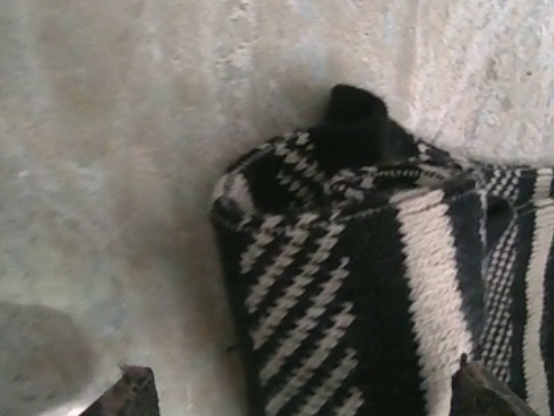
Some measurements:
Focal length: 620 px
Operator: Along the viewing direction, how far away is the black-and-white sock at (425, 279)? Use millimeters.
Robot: The black-and-white sock at (425, 279) sits about 107 millimeters away.
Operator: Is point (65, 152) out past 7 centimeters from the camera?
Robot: Yes.
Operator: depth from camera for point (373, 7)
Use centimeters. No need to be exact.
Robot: Looks like 14 centimeters.
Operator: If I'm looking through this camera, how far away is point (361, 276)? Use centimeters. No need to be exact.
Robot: 10 centimeters.
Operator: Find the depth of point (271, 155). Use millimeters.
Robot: The camera is 117 millimeters from point (271, 155).
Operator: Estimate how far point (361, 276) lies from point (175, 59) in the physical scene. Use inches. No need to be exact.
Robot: Roughly 2 inches in a straight line.
